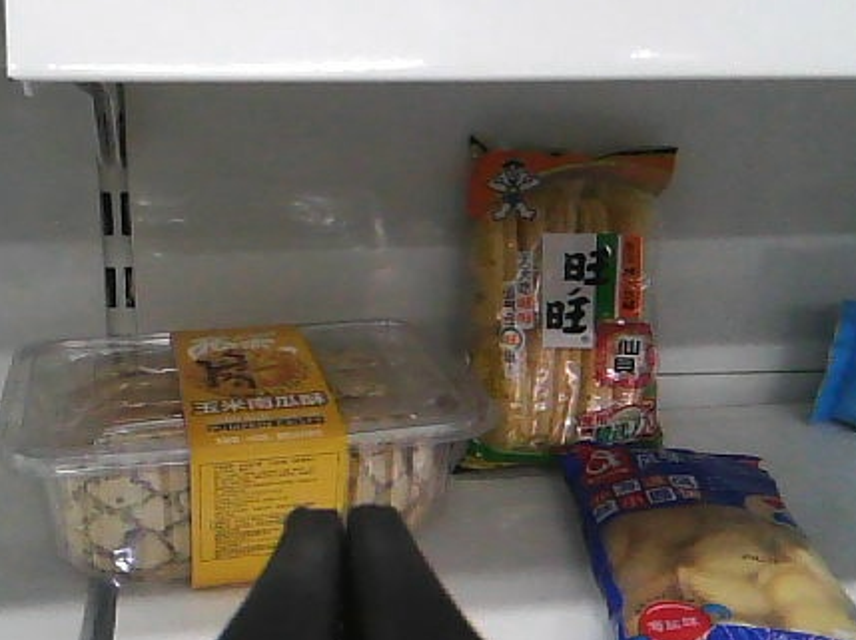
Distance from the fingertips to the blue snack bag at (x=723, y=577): 15 in.
